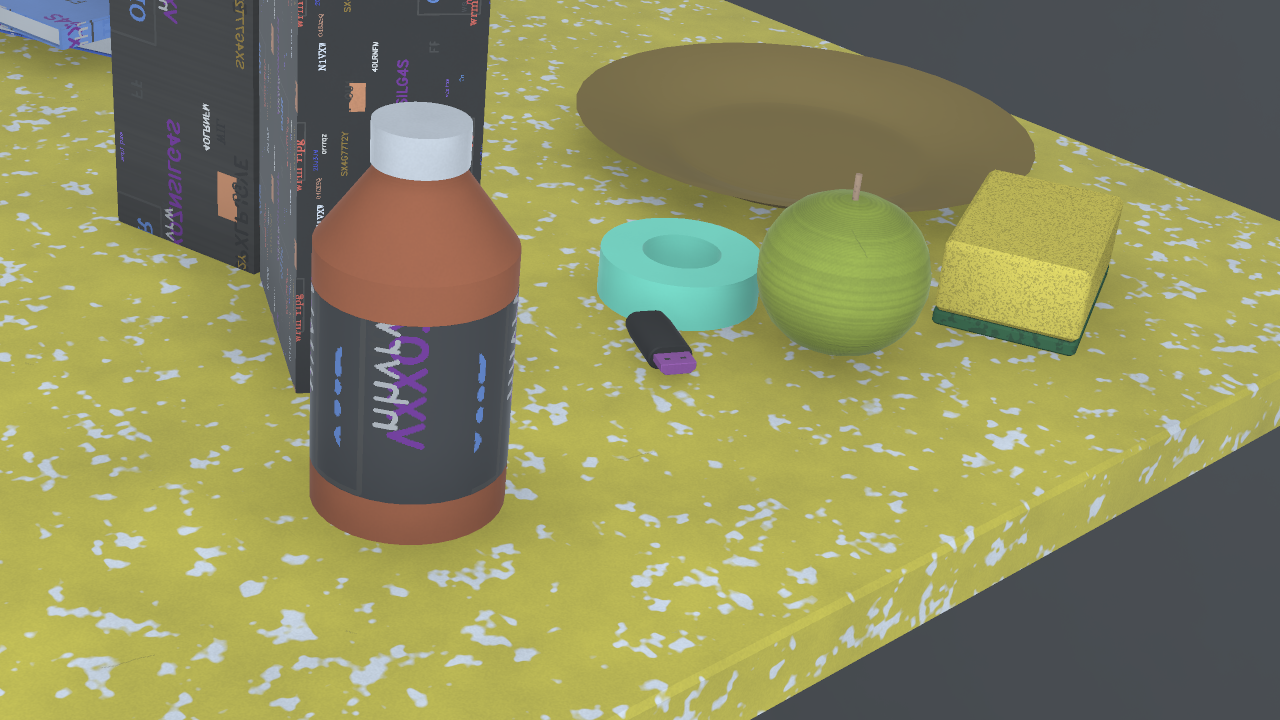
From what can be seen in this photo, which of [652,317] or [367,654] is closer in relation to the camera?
[367,654]

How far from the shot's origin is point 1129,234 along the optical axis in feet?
2.83

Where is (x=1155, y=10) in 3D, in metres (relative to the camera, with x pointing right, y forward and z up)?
(0.324, 1.185, 0.220)

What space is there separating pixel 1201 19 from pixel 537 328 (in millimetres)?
616

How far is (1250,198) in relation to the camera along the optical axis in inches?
46.11

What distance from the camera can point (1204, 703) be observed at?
51.16 inches

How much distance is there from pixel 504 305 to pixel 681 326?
176 mm

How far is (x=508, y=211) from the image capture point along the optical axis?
82.1 centimetres

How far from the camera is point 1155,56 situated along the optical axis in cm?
119.4

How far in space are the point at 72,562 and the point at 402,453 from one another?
10.3cm

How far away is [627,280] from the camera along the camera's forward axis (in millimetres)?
734

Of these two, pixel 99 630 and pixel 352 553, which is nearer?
pixel 99 630

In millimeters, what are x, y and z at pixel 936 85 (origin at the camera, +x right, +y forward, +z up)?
(152, 965, 141)

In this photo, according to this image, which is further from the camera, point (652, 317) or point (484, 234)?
point (652, 317)

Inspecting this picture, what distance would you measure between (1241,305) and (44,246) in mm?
497

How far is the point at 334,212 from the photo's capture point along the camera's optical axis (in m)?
0.56

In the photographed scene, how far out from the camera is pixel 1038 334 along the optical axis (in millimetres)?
747
